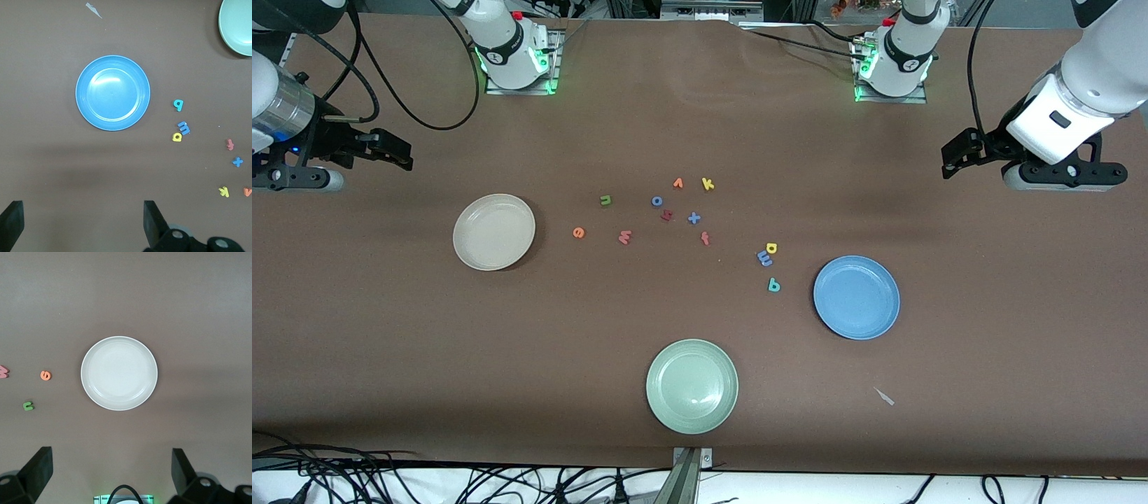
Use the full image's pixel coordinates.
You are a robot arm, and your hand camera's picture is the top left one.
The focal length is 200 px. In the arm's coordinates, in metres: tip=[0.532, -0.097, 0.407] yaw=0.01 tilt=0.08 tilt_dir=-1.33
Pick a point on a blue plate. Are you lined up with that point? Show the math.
Blue plate: pixel (112, 93)
Spot straight below the gripper: (90, 126)
Gap right in the image: about 0.062 m
Gap up in the image: about 0.090 m
Image right, in the arm's axes = (cos(yaw), sin(yaw)) = (cos(0.01), sin(0.01)) = (1.000, 0.010)
Image up, in the arm's axes = (-sin(yaw), cos(yaw)) = (-0.010, 1.000)
Move = gap right * image right + gap up * image up = 0.062 * (1.000, 0.010) + 0.090 * (-0.010, 1.000) = (0.061, 0.091) m
Target = tip + move = (0.532, -0.097) + (0.061, 0.091) = (0.593, -0.006) m
Length of the move = sqrt(0.061^2 + 0.091^2) = 0.110 m
Lined up (within 0.02 m)? 0.110 >= 0.02, so no
